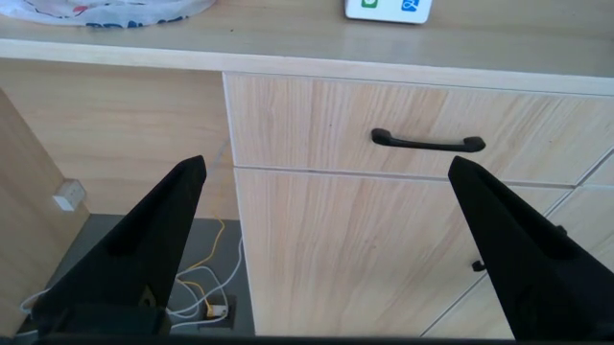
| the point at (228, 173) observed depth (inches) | 43.8 |
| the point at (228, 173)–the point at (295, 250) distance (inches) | 24.7 |
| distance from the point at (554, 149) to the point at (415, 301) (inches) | 17.1 |
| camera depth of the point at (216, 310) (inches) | 42.6 |
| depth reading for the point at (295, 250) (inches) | 21.9 |
